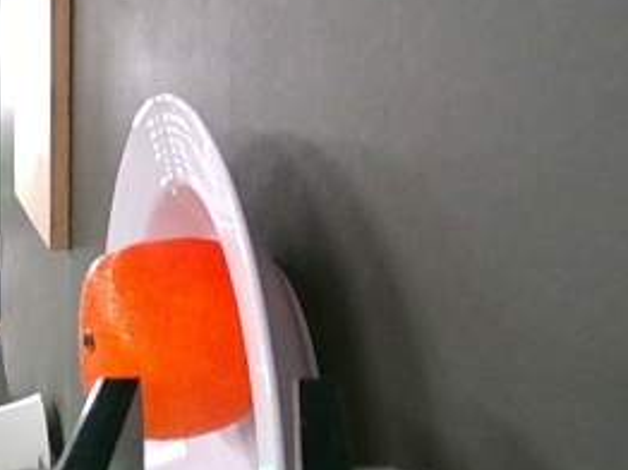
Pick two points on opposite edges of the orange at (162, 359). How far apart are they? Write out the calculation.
Physical span ≈ 6.3 cm
Edge pixels: (143, 242), (175, 438)
Span in pixels = √((175 - 143)² + (438 - 242)²) = 199 px
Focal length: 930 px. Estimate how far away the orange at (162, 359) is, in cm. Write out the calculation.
Distance from the camera = focal length · physical span / span in pixels = 930 · 6.3 / 199 = 29.4 cm
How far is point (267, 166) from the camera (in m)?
0.326
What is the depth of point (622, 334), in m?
0.159
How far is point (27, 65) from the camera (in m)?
0.924
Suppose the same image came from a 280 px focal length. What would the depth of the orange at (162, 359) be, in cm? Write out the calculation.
Distance from the camera = focal length · physical span / span in pixels = 280 · 6.3 / 199 = 8.9 cm
